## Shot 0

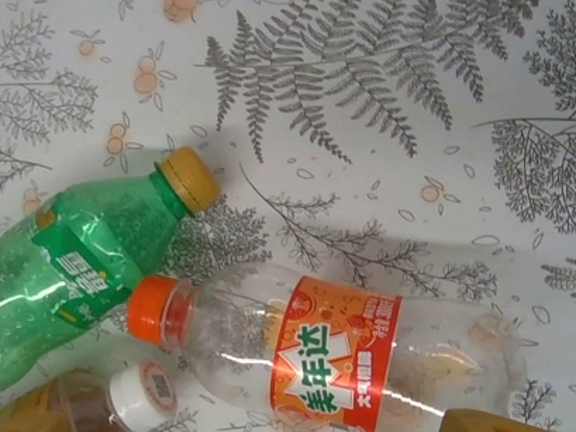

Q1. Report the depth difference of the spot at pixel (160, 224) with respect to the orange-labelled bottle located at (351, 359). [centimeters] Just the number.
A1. 5.2

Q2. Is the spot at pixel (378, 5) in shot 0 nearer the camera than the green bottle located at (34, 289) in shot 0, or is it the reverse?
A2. green bottle located at (34, 289) in shot 0

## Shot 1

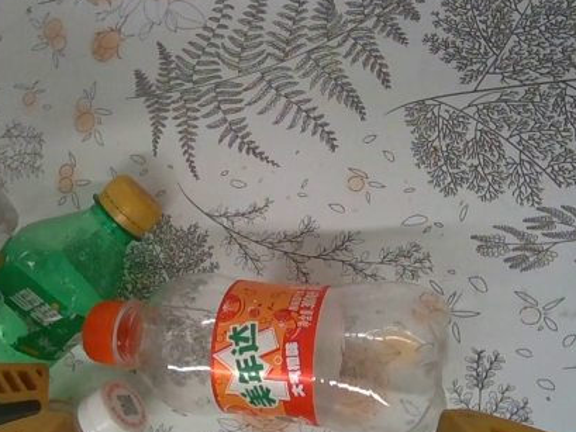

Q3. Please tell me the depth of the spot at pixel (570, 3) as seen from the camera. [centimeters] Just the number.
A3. 24.4

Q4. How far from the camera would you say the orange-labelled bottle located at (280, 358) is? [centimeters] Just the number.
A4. 20.5

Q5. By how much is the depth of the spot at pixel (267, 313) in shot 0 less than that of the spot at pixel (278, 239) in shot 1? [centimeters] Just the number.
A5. 5.2

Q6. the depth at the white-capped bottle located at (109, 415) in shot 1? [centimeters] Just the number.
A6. 24.4

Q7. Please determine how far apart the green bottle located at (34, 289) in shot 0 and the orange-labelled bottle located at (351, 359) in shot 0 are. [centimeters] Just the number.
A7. 13.8

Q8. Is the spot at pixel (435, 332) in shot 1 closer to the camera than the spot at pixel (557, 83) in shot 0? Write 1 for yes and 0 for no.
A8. 1

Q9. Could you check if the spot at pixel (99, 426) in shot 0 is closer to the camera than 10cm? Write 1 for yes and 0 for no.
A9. 0

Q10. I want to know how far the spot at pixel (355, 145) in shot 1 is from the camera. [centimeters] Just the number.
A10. 26.4

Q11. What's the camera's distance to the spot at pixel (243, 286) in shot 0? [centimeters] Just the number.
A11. 23.7

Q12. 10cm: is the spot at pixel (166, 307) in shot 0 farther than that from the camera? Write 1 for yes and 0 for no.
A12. 1

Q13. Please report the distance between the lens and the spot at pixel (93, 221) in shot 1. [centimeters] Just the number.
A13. 26.4

